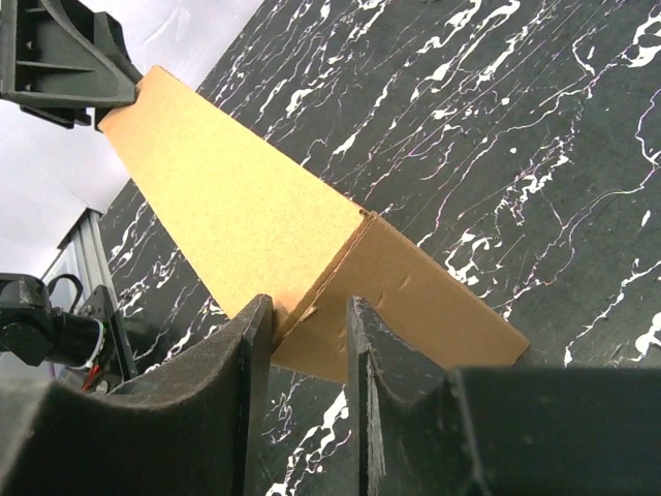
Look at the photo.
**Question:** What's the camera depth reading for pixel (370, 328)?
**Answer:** About 0.109 meters.

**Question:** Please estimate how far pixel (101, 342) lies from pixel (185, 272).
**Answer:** About 0.141 meters.

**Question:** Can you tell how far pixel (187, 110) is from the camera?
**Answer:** About 0.249 meters.

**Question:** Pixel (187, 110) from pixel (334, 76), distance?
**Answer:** About 0.292 meters.

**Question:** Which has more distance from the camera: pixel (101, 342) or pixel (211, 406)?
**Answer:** Pixel (101, 342).

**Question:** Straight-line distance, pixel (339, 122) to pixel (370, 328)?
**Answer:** About 0.387 meters.

